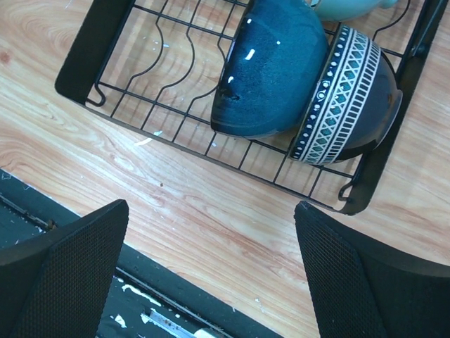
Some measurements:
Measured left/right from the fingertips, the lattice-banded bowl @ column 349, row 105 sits 3.5 in to the right.
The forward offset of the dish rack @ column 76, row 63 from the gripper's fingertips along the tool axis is 6.7 in.
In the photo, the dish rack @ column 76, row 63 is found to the left of the gripper.
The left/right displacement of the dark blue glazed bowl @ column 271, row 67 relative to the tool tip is 1.5 in to the right.
